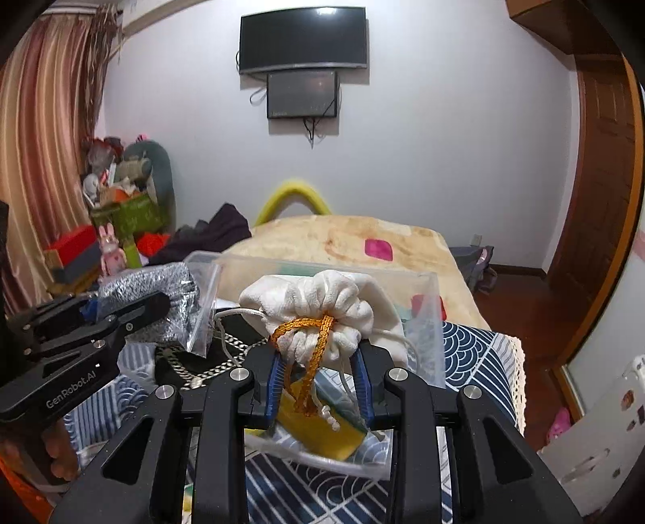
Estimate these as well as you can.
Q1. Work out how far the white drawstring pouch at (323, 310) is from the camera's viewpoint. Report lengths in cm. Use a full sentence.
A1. From where the picture was taken, the white drawstring pouch at (323, 310) is about 10.1 cm away.

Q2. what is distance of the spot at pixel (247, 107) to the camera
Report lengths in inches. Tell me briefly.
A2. The depth of the spot at pixel (247, 107) is 48.3 in.

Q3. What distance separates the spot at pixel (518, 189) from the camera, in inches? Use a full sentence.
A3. The spot at pixel (518, 189) appears at a camera distance of 49.2 in.

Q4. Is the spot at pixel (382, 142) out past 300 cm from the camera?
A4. No.

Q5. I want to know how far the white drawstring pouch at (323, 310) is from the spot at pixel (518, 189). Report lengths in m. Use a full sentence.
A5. As the crow flies, the white drawstring pouch at (323, 310) to the spot at pixel (518, 189) is 1.907 m.

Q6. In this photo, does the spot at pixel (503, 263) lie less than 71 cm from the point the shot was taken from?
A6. No.

